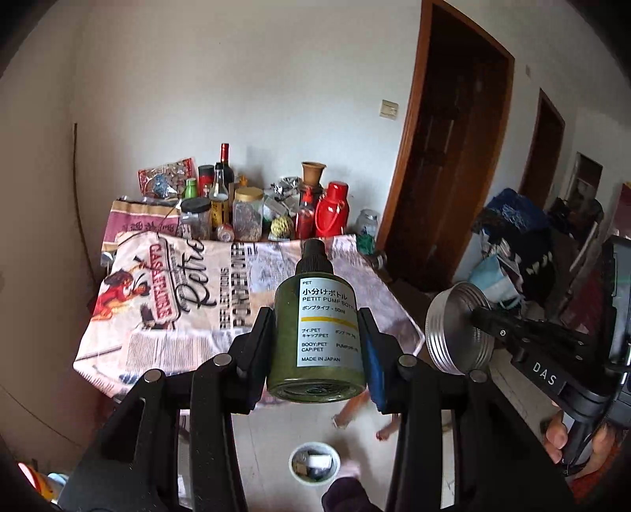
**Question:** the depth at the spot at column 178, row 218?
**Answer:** Depth: 26.3 inches.

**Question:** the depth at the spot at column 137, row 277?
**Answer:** Depth: 20.1 inches.

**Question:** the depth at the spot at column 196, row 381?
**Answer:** Depth: 2.5 inches.

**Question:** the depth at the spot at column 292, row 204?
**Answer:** Depth: 37.1 inches.

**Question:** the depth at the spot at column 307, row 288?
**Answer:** Depth: 4.1 inches.

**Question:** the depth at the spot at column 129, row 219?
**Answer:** Depth: 23.4 inches.

